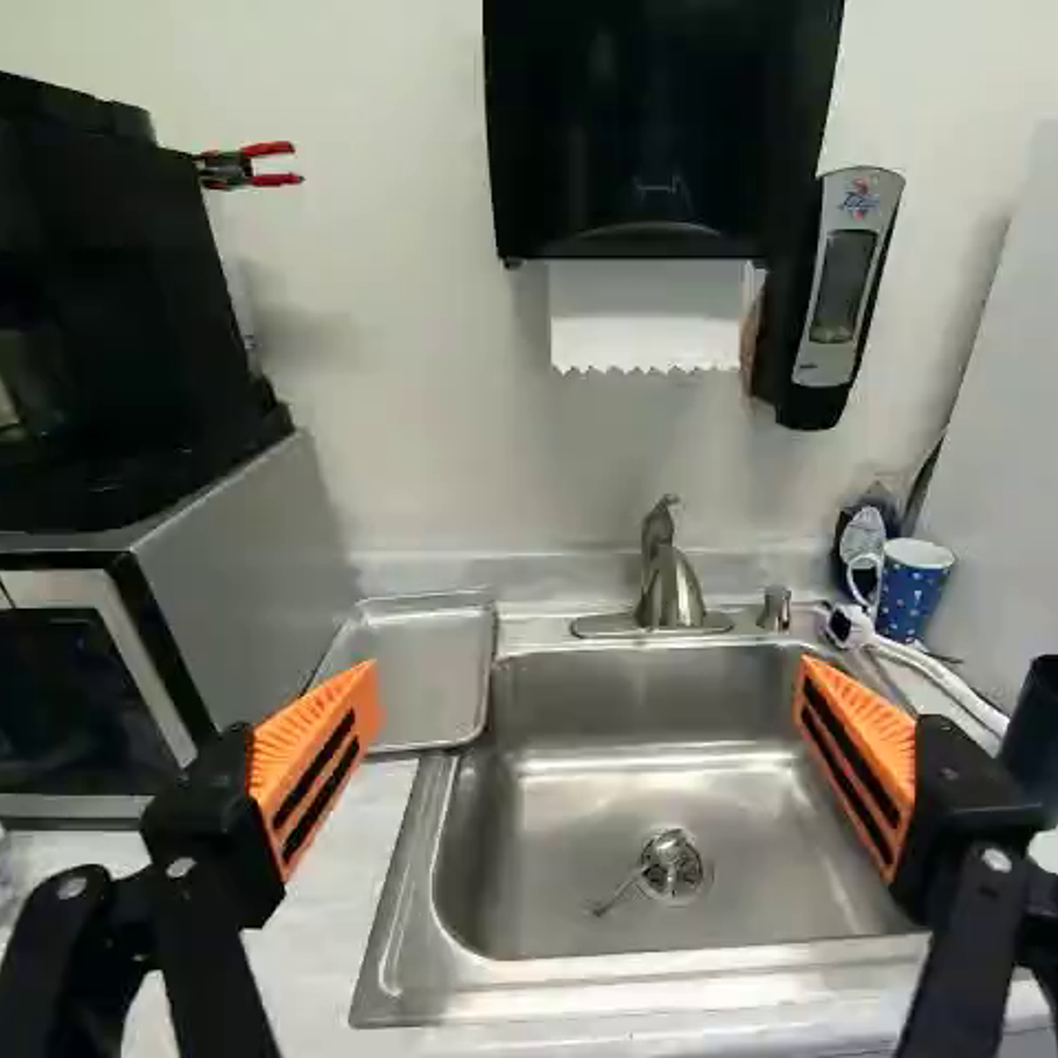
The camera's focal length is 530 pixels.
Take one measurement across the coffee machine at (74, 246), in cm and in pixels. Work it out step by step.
True size ≈ 33.3 cm
Edge pixels: (74, 91), (74, 530)
Apparent size = 530 − 91 = 439 px
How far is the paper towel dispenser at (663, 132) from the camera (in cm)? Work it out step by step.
True size ≈ 28.7 cm
Edge pixels: (488, 132), (823, 132)
Apparent size = 823 − 488 = 335 px
Distance = focal length × true size / apparent size = 530 × 28.7 / 335 = 45.4 cm
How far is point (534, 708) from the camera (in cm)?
82.2
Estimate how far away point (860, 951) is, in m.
0.446
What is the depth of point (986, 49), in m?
0.578
